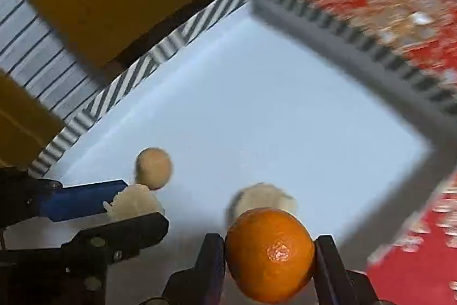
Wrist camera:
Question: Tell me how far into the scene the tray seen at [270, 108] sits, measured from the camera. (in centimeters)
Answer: Looks like 23.5 centimeters.

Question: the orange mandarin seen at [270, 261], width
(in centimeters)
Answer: My estimate is 3.0 centimeters.

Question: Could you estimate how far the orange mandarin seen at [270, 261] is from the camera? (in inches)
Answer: Around 4.1 inches.

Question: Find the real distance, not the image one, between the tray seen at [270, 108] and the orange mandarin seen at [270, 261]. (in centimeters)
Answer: My estimate is 14.6 centimeters.

